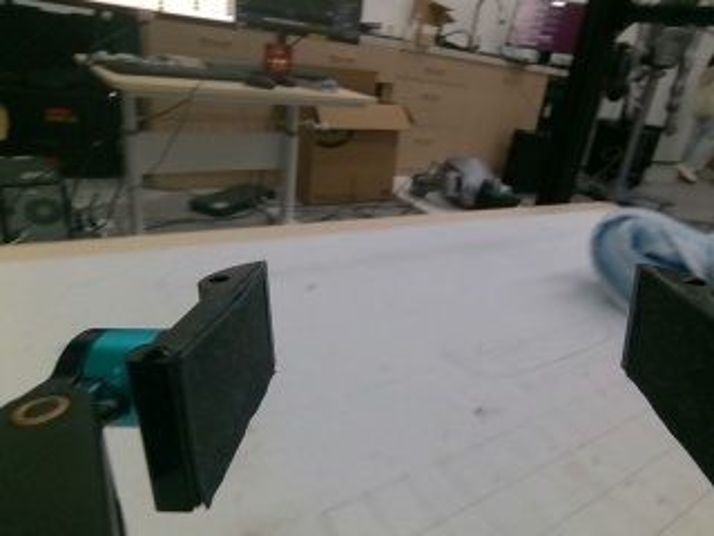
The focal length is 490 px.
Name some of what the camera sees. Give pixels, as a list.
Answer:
- towel (708, 269)

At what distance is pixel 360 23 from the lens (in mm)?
1846

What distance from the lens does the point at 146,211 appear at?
2.203 metres

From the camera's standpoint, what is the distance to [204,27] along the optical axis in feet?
7.256

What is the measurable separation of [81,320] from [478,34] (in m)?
3.454

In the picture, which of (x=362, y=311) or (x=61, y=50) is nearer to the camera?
(x=362, y=311)

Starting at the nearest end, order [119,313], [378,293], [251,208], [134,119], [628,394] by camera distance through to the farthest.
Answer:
1. [628,394]
2. [119,313]
3. [378,293]
4. [134,119]
5. [251,208]

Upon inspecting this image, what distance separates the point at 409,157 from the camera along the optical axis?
3.046 metres

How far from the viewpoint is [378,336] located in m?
0.305

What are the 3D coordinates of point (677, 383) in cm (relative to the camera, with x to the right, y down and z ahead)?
(5.6, 2.0, 7.9)

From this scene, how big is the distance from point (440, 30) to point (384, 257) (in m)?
2.925

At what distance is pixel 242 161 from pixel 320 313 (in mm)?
1788

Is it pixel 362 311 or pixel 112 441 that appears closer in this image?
pixel 112 441

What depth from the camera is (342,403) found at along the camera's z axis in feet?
0.804

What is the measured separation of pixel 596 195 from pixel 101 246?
342.6cm

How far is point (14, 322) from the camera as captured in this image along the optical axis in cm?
28.3

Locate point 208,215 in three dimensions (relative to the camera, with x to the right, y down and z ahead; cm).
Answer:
(-65.4, -23.4, 222.9)

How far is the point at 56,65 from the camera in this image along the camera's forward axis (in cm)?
250.0
